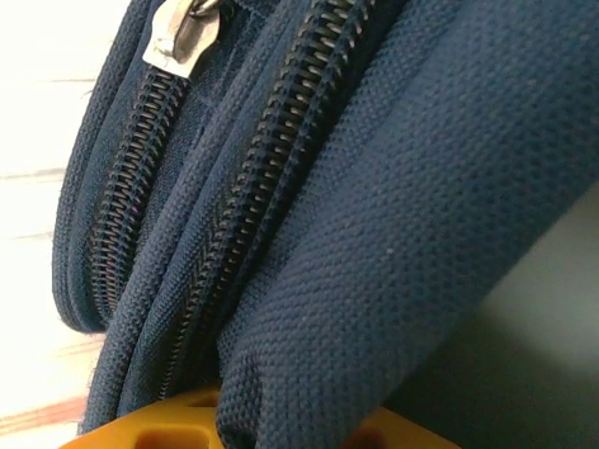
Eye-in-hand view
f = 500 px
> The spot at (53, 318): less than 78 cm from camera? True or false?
True
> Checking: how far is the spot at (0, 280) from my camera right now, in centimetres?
55.6 cm
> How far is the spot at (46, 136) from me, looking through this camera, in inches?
22.0 in
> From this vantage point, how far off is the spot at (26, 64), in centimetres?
53.9 cm
